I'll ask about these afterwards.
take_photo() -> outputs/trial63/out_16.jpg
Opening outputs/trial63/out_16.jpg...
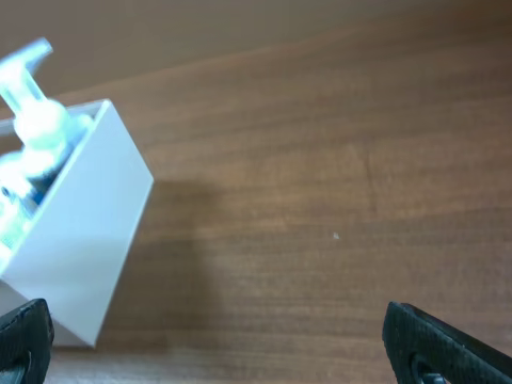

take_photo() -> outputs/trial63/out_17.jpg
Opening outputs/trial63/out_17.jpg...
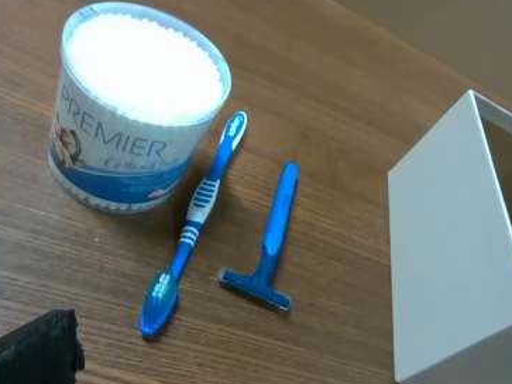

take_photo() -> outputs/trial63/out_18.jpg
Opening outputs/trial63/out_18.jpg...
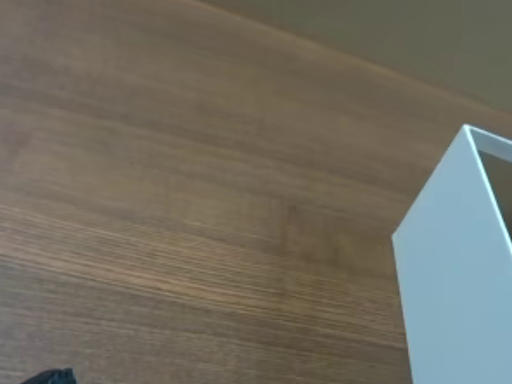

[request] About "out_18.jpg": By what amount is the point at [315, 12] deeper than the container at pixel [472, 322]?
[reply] roughly 0.332m
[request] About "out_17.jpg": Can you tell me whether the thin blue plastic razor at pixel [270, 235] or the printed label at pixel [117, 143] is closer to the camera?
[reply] the printed label
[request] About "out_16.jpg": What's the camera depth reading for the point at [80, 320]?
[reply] roughly 0.236m
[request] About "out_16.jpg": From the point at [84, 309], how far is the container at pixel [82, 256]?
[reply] roughly 0.039m
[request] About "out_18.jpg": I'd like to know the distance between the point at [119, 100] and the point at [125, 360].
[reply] roughly 0.208m
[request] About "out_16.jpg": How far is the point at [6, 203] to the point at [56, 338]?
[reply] roughly 0.105m
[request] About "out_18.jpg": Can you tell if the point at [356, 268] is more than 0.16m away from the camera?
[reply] yes
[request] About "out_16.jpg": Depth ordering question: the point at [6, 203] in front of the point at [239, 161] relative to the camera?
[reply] yes
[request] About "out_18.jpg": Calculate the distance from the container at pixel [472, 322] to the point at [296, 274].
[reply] roughly 0.116m
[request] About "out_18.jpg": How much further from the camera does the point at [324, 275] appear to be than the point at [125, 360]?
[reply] roughly 0.077m
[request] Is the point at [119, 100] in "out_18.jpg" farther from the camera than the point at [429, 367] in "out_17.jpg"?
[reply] yes
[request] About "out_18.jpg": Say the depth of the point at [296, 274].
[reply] roughly 0.342m
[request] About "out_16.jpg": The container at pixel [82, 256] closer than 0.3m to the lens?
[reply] yes
